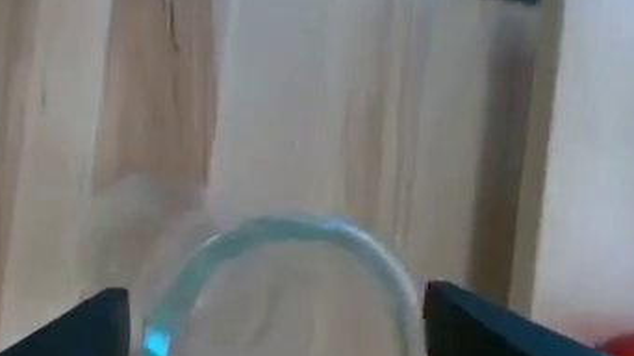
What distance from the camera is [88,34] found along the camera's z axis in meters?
0.21

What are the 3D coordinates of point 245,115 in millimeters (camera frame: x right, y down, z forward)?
(-28, -24, 235)

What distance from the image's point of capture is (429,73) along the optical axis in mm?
267

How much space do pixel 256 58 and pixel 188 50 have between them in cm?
2.7

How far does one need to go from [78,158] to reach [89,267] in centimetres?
4.1

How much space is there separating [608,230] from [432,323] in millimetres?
167

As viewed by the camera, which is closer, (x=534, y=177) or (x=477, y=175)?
(x=534, y=177)

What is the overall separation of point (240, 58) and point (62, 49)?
0.218 ft

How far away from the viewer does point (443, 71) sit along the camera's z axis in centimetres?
27.0

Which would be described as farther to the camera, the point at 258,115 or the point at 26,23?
the point at 258,115

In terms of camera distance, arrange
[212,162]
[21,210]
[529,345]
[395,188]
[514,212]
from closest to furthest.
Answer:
[529,345] < [21,210] < [212,162] < [395,188] < [514,212]

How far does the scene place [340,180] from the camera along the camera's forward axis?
25.1 centimetres

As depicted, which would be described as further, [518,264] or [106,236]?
[518,264]

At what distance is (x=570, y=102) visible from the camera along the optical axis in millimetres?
237

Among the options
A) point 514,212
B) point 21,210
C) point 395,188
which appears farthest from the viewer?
point 514,212

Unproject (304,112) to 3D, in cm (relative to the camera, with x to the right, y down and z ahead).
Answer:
(-0.6, -2.6, 24.4)

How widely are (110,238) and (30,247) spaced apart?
0.094 ft

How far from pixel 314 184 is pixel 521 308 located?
0.09 m

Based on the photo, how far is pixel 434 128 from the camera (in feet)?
0.88

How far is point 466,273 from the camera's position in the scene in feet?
0.90

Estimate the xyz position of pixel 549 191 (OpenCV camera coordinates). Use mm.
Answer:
(83, 6, 234)

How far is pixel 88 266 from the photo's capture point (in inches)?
8.31

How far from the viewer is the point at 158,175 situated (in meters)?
0.22
